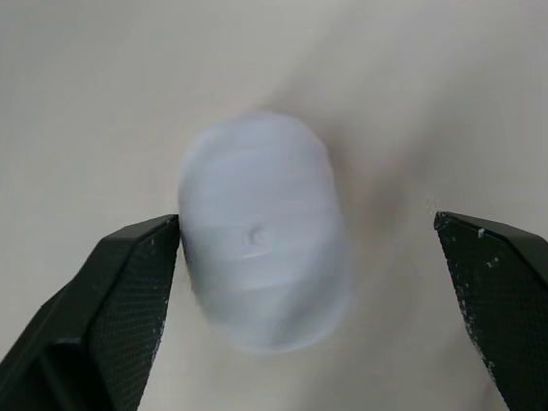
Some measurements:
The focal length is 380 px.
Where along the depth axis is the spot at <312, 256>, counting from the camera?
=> approximately 0.089 m
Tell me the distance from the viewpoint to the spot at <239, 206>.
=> approximately 0.085 m
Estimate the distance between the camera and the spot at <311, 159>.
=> approximately 0.094 m
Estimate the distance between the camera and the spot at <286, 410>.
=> approximately 0.091 m
